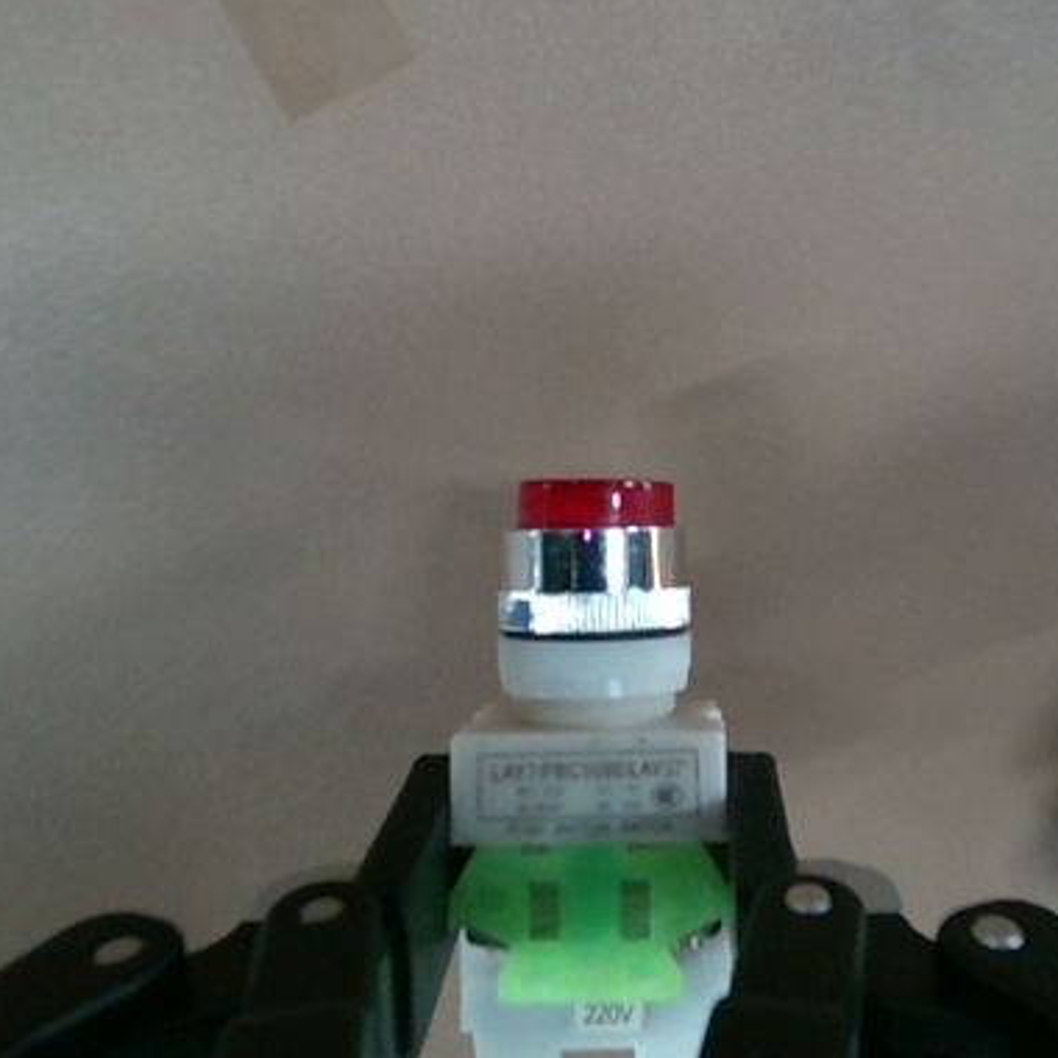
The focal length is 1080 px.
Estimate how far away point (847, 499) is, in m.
0.199
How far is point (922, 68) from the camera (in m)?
0.181
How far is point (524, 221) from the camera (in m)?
0.184
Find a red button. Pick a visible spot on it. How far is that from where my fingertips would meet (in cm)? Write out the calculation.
Where the fingertips would meet: pixel (595, 815), depth ≈ 16.4 cm
Red button: pixel (552, 505), depth ≈ 15.6 cm
Ahead = object depth - fingertip depth = 15.6 - 16.4 = -0.8 cm
Right of the fingertips ≈ -0.6 cm
Down from the fingertips ≈ -4.8 cm
Straight-line distance = √(ahead² + right² + down²) = √((-0.8)² + (-0.6)² + (-4.8)²) = 4.9 cm
